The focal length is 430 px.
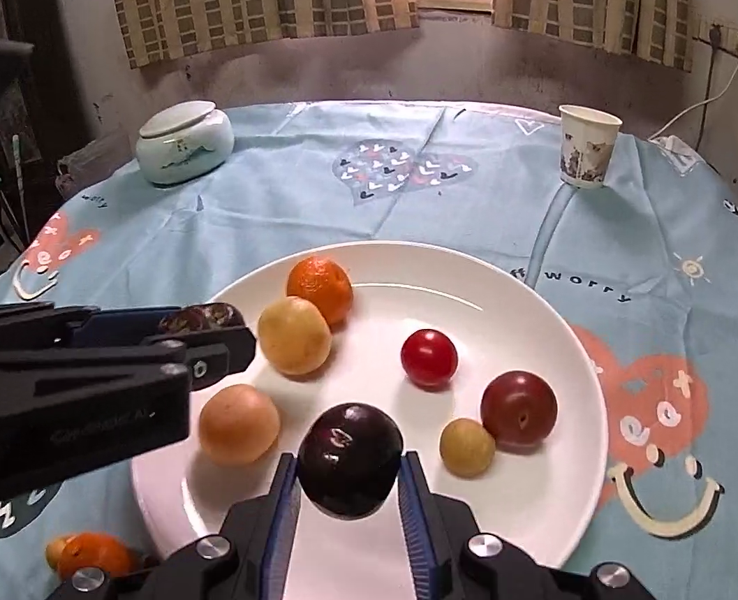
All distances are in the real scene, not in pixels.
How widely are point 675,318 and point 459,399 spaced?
0.631ft

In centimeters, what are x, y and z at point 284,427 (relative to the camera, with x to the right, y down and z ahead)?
(-4.8, 7.2, 23.2)

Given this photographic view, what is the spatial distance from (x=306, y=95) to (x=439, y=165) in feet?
2.75

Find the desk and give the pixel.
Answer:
(705,599)

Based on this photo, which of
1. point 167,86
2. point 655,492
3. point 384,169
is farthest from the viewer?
point 167,86

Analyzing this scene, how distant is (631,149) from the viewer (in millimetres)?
483

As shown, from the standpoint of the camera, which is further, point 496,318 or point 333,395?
point 496,318

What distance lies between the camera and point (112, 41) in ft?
3.63

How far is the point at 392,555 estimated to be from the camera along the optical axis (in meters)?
0.17

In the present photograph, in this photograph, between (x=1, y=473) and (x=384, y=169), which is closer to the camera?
(x=1, y=473)

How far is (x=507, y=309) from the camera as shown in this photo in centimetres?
26.5

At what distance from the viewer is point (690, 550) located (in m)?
0.15

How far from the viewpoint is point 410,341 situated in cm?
24.0

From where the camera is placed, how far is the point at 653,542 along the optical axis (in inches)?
6.34

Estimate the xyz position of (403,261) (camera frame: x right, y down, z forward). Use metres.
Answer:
(0.024, -0.027, 0.299)

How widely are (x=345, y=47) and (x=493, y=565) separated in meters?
1.21

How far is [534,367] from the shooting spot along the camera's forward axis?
23.9cm

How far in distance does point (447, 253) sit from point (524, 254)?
0.09 meters
